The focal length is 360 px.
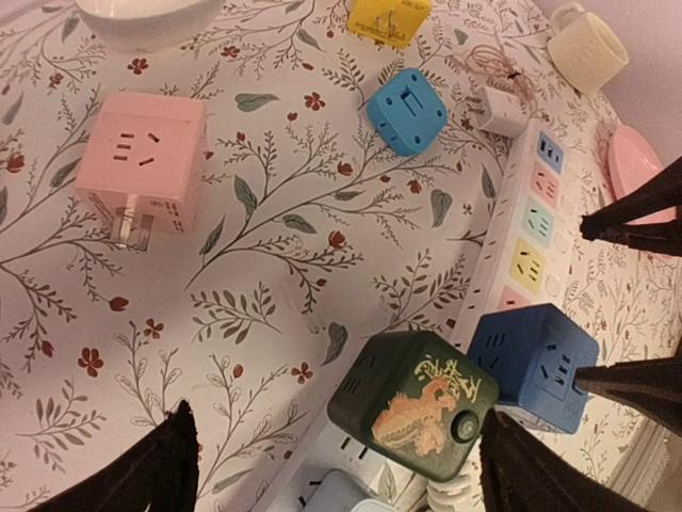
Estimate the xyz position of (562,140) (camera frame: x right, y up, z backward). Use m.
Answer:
(0.260, 0.129, -0.355)

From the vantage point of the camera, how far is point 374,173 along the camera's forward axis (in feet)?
0.855

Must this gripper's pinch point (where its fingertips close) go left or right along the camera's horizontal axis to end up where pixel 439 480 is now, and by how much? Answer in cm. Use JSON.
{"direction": "right", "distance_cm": 4.4}

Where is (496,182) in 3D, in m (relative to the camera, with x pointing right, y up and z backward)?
(0.140, 0.060, -0.298)

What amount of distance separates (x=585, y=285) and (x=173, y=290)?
1.193 feet

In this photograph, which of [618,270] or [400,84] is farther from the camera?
[618,270]

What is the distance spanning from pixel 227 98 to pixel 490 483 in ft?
0.875

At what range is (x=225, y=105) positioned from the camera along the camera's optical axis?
239 millimetres

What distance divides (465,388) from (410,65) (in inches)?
11.11

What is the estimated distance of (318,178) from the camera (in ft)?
0.806

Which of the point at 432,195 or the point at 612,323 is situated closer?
the point at 432,195

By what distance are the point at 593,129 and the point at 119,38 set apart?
532 mm

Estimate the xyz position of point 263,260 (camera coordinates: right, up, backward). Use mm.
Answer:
(-46, -6, -221)

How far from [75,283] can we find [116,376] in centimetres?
6.1

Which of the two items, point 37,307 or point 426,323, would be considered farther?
point 426,323

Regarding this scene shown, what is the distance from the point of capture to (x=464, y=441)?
138 mm

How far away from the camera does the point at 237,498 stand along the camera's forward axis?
17.8cm

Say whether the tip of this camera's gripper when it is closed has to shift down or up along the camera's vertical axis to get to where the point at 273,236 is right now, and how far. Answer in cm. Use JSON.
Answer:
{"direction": "up", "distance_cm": 6.1}

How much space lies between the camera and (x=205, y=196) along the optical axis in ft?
0.719

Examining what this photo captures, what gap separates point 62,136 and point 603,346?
51.2 centimetres

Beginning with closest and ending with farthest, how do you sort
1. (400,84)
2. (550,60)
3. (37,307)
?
(37,307) < (400,84) < (550,60)

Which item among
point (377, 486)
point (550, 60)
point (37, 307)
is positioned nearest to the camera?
point (37, 307)

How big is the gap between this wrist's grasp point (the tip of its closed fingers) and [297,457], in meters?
0.109

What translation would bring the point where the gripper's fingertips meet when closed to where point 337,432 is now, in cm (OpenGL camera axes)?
(-0.1, -4.7, -8.7)

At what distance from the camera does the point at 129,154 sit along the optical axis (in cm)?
15.3

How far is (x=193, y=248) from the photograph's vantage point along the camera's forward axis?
0.210m

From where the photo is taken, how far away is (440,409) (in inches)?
5.52
